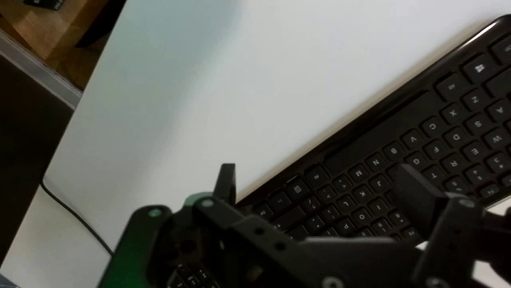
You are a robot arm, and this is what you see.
[request] Please report the distance between the lens and the keyboard at (437,127).
a. 25.4 cm
b. 12.1 cm
[reply] a
[request] I need the width of the space bar at (414,113).
a. 4.4 cm
b. 1.8 cm
c. 2.8 cm
[reply] b
[request] What distance separates the space bar at (414,113) from the camera?
a. 41.8 cm
b. 25.8 cm
[reply] b
[request] Any idea how far the keyboard at (437,127) is from the space bar at (414,113)?
a. 11.1 cm
b. 6.5 cm
c. 2.2 cm
d. 3.8 cm
[reply] c
